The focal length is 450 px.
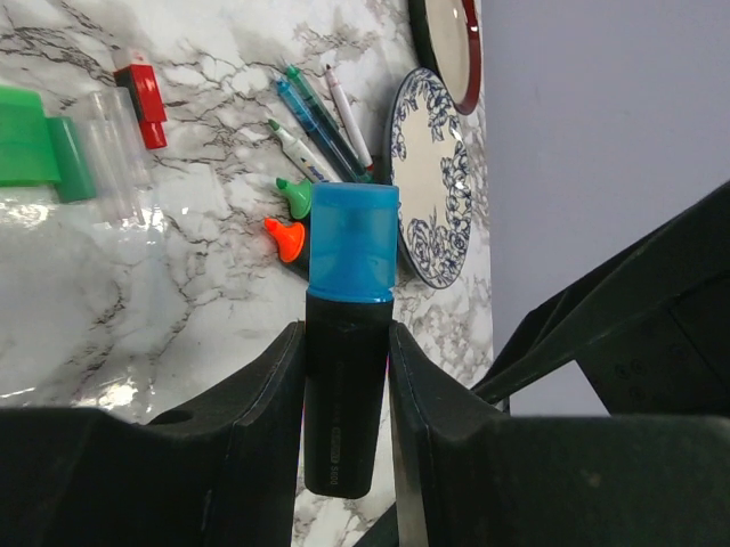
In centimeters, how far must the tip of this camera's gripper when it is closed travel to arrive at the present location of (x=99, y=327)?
10.9

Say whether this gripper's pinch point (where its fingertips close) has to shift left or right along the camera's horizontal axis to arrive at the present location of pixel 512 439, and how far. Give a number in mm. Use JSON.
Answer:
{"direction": "right", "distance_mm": 17}

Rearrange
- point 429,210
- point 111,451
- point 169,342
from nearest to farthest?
1. point 111,451
2. point 169,342
3. point 429,210

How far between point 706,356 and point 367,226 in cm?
12.6

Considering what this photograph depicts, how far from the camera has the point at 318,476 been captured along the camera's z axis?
0.506 feet

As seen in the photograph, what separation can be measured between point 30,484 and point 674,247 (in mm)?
162

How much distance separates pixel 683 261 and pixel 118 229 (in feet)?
0.694

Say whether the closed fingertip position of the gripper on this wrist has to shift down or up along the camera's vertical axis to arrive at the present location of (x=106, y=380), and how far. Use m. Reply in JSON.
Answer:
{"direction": "down", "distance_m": 0.023}

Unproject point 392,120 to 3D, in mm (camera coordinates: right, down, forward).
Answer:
(20, -128, 360)

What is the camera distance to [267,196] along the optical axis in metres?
0.270

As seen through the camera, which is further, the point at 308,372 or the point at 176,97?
the point at 176,97

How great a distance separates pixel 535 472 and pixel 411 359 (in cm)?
7.8

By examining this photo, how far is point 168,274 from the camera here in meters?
0.210

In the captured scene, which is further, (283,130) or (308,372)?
(283,130)

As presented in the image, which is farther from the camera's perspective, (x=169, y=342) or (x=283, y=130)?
(x=283, y=130)

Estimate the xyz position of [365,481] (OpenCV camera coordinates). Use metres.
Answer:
(-0.001, 0.072, 0.158)

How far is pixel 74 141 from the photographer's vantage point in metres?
0.164

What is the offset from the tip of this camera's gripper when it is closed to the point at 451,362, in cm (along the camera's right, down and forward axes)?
(10.8, 8.4, 39.5)

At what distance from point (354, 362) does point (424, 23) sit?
41.3 centimetres

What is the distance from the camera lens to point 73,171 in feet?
0.538

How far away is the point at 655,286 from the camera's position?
14.1 centimetres

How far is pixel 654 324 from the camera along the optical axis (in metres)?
0.164

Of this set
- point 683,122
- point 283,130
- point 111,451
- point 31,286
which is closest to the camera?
point 111,451

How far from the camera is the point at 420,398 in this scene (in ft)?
0.280

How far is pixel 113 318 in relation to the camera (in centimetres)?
18.7

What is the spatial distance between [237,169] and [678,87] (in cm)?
65.6

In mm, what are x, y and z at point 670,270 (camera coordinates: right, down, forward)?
(95, -3, 139)
